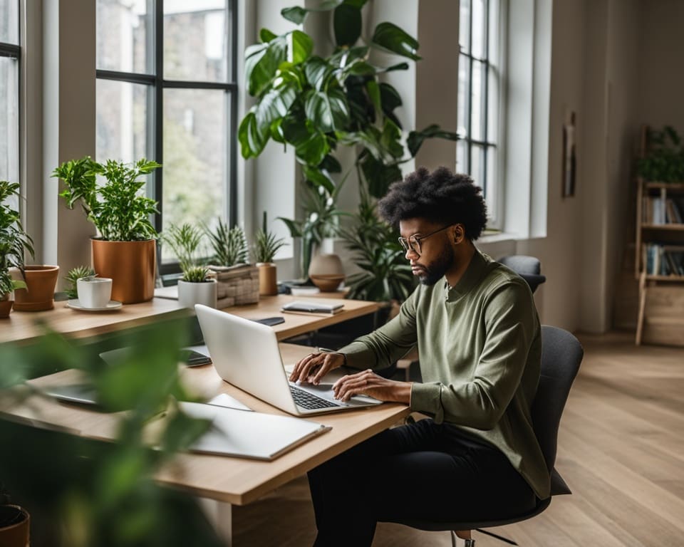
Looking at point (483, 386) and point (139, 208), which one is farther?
point (139, 208)

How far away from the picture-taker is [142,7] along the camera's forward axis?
3.68 metres

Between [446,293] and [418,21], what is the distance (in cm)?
281

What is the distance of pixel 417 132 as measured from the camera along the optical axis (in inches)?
177

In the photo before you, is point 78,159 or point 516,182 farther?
point 516,182

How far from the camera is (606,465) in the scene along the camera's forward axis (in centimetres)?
391

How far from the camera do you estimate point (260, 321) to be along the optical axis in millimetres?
2934

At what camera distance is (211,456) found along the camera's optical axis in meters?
1.19

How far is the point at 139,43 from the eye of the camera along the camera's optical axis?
3.68 m

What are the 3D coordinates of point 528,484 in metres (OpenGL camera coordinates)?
(0.47, -0.53, -2.06)

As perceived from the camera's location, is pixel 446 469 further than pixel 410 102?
No

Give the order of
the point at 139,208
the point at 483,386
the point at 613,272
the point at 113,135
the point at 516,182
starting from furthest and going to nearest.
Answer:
the point at 613,272, the point at 516,182, the point at 113,135, the point at 139,208, the point at 483,386

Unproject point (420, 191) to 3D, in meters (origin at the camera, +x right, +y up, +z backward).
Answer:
(0.21, 0.23, -2.24)

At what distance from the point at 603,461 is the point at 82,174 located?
9.03 feet

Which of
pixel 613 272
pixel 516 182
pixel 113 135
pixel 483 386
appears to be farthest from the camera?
pixel 613 272

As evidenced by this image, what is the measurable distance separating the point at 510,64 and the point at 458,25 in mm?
1804

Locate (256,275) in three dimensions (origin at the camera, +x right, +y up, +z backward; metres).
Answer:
(-0.35, -0.01, -3.38)

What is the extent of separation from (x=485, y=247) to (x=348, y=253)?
1.68m

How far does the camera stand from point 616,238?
317 inches

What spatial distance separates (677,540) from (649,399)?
91.4 inches

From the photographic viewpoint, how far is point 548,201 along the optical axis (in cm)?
676

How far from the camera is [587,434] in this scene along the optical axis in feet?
14.5

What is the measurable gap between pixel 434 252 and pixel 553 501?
1656 mm
